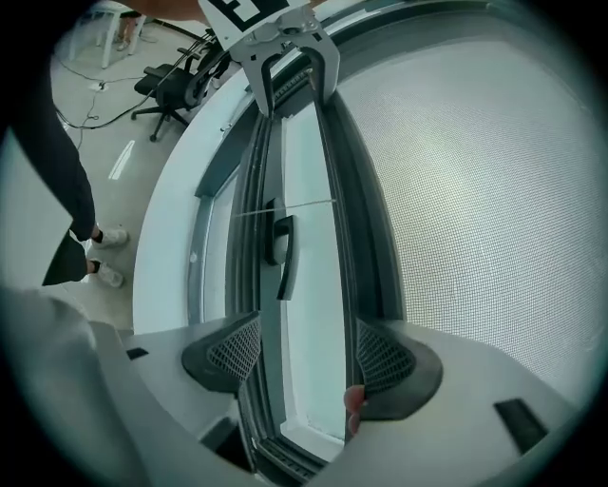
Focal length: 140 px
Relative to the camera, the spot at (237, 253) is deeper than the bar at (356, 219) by 11 centimetres.
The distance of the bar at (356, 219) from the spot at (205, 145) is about 121 centimetres.
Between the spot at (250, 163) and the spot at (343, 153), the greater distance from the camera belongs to the spot at (250, 163).
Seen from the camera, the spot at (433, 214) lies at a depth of 13 centimetres.
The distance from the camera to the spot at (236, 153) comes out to 52 centimetres.
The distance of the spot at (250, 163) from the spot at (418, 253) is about 32 centimetres.
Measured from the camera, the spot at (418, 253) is 13 centimetres away.
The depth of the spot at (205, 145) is 77 centimetres.
